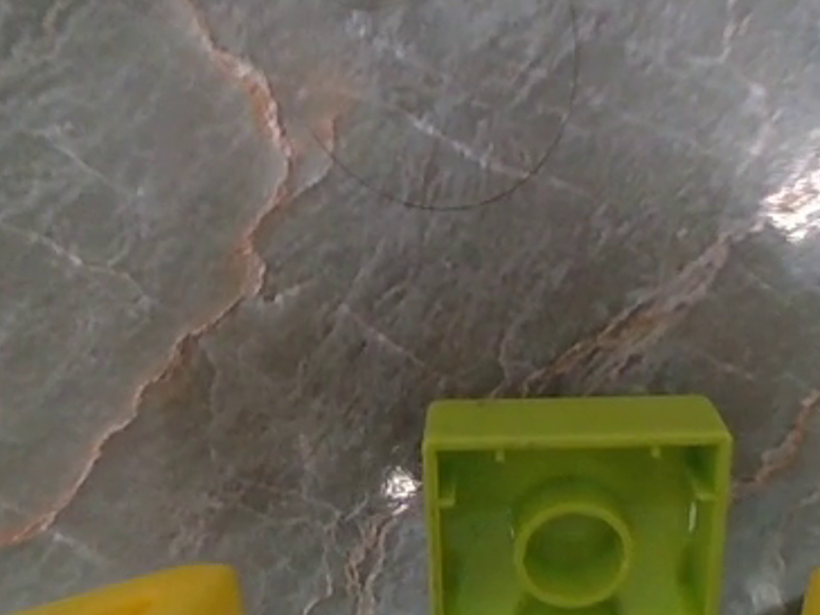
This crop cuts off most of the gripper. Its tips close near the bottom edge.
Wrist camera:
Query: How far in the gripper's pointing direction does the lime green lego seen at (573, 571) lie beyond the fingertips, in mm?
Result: The lime green lego seen at (573, 571) is 6 millimetres ahead.
